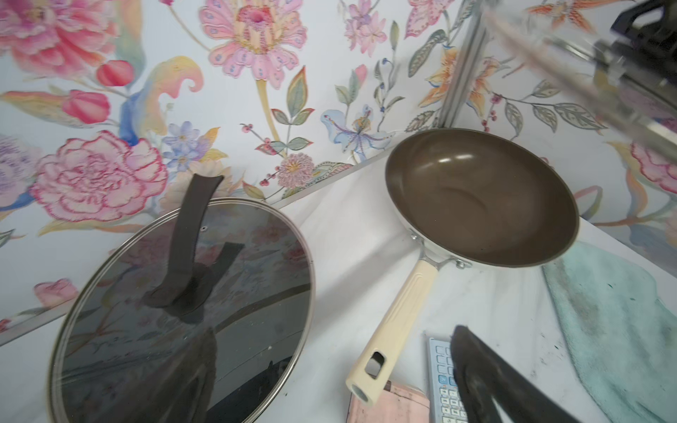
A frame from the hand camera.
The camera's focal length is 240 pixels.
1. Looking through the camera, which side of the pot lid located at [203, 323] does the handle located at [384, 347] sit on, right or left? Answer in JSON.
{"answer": "right"}
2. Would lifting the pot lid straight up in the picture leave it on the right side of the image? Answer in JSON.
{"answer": "no"}
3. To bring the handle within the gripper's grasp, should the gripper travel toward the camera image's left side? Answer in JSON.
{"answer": "no"}
